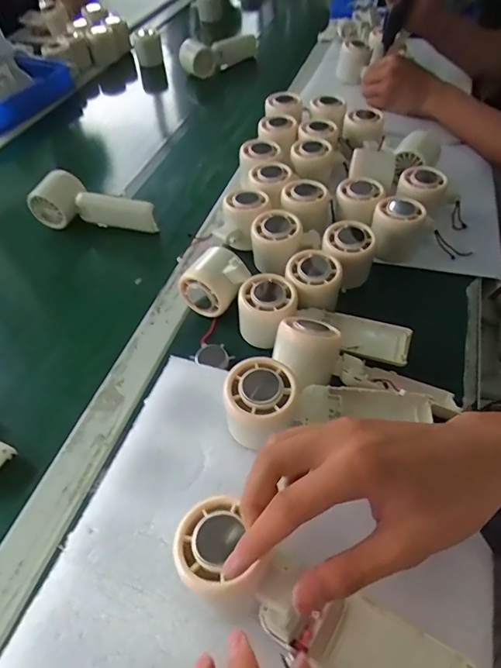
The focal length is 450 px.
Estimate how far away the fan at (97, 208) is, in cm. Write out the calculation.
Edges: (26, 200), (153, 204)
Real size ~ 16.4 cm
Apparent size = sqrt((153 - 26)**2 + (204 - 200)**2) = 127 px
Depth = focal length * real size / apparent size = 450 * 16.4 / 127 = 58.1 cm
